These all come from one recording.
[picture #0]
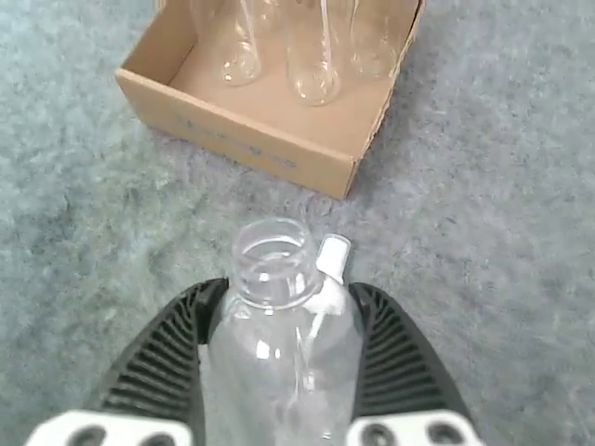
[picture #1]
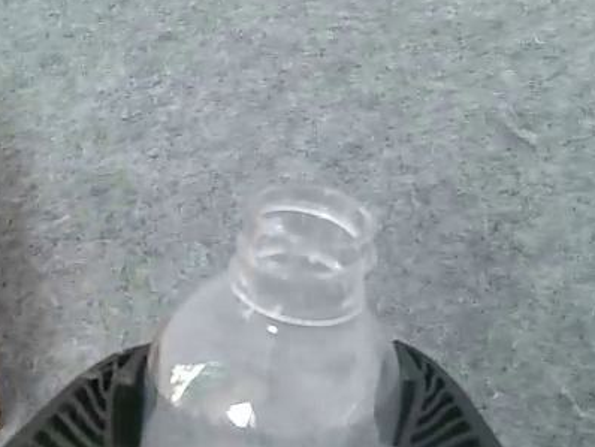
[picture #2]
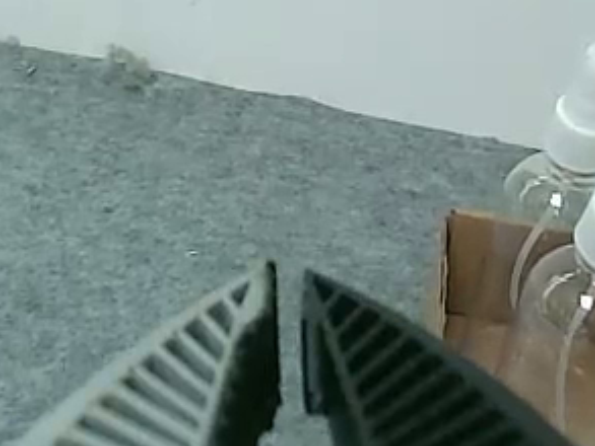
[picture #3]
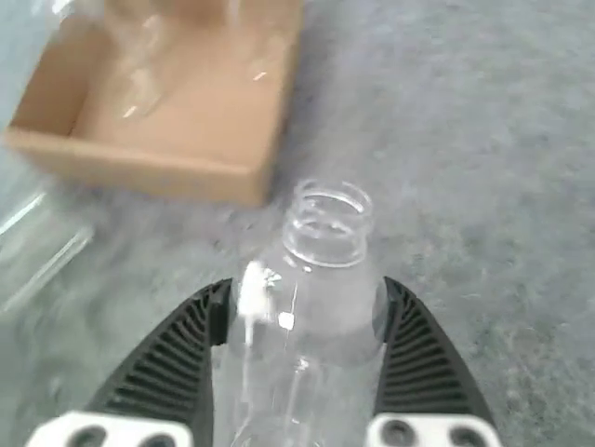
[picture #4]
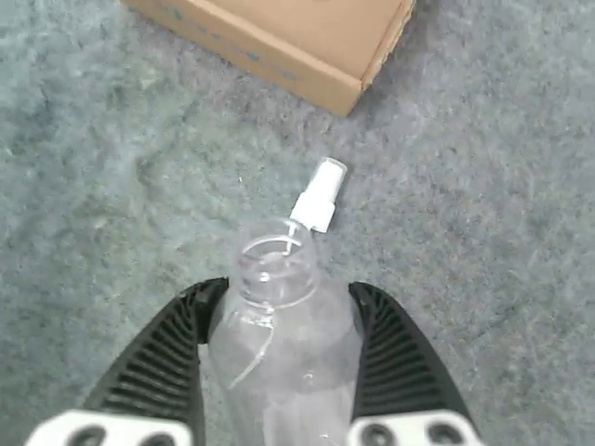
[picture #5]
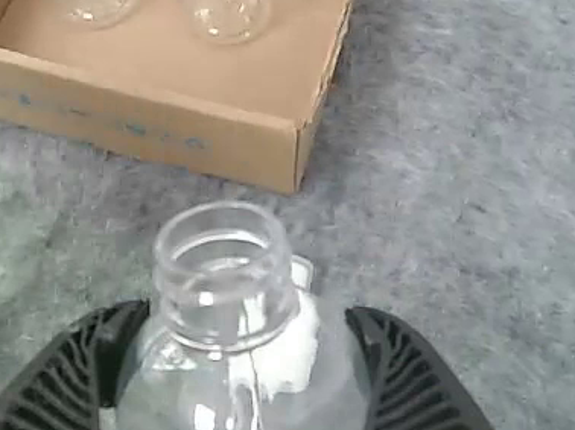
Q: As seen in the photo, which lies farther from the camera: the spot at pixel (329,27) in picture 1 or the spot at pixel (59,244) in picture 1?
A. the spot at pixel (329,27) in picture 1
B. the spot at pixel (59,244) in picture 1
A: A.
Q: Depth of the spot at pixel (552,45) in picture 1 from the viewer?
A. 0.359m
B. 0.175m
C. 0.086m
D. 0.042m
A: A.
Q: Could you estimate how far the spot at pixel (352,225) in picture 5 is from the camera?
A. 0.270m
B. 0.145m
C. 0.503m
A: A.
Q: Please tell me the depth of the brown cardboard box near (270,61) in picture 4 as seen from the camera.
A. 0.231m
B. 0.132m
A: A.
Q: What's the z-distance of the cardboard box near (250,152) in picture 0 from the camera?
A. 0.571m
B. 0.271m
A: B.
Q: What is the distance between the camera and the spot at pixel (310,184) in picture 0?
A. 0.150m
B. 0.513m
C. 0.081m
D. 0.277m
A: D.
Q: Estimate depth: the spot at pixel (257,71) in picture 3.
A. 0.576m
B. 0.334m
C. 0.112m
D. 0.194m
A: B.
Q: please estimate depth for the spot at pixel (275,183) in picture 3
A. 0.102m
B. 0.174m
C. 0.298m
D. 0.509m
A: C.
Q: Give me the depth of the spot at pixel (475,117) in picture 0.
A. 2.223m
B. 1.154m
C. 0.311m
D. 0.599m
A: C.
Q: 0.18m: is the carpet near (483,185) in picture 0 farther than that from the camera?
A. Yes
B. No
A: A.
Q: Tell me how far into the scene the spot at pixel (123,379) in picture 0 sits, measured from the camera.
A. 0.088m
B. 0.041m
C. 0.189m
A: A.
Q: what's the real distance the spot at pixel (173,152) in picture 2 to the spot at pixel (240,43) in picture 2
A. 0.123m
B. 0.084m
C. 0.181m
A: B.
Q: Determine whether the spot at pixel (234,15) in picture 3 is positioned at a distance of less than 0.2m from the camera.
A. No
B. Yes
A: A.
